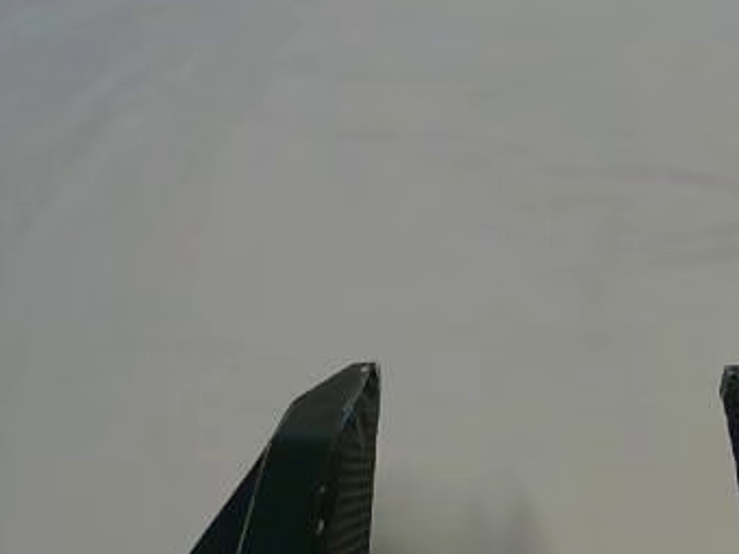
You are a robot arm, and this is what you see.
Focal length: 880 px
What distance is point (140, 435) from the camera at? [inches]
14.5 in.

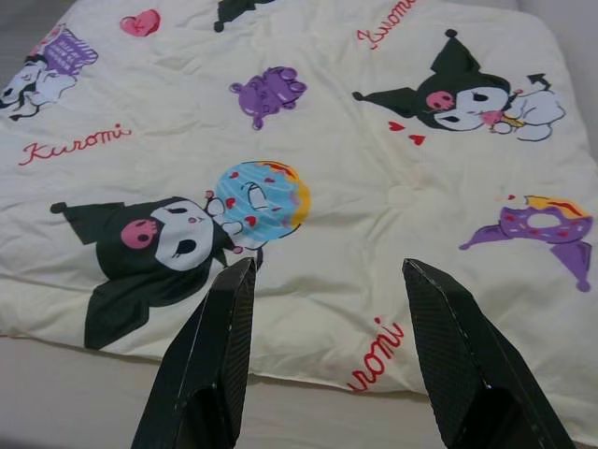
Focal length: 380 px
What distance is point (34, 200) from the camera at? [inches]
18.2 in.

